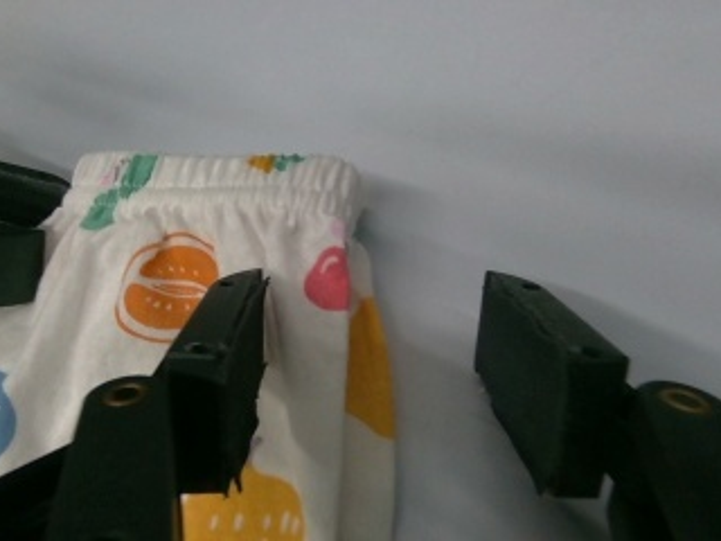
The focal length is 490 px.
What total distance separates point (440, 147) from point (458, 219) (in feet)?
0.082

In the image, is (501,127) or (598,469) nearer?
(598,469)

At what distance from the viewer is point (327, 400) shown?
0.330ft

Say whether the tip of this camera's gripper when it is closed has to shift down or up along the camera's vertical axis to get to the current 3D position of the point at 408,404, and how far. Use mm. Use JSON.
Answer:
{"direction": "down", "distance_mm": 25}

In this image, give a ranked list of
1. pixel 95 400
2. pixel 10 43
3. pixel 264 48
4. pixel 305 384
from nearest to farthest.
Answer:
pixel 95 400 → pixel 305 384 → pixel 264 48 → pixel 10 43

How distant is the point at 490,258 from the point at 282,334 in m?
0.058

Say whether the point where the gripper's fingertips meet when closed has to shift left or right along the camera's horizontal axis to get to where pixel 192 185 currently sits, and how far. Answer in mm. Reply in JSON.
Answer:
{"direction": "left", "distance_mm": 42}

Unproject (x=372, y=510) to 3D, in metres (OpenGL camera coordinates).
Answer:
(0.003, -0.051, -0.105)

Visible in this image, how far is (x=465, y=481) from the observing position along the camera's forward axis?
0.106m

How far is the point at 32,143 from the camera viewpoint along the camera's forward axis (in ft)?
0.646

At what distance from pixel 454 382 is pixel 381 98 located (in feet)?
0.305

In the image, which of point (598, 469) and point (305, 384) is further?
point (305, 384)

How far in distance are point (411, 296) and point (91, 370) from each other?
0.079 meters

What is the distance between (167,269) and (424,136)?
83 mm

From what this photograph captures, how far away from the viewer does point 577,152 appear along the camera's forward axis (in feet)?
0.436

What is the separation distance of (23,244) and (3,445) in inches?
2.02

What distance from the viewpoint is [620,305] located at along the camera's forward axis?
0.114 m

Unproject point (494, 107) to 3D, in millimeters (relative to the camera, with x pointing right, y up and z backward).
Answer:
(39, 48, -146)

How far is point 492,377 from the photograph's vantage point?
0.095 m

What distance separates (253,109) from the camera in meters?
0.171

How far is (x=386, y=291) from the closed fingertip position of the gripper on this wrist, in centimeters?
1.7

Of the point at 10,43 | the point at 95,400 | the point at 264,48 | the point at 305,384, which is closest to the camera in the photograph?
the point at 95,400

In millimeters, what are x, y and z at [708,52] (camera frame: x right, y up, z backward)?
(92, 58, -136)

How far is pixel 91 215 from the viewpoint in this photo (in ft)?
0.407

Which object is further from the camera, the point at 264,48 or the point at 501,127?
the point at 264,48

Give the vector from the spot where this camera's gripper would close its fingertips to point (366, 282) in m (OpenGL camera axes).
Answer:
(0.001, 0.003, -0.008)

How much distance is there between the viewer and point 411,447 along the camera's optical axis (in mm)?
111
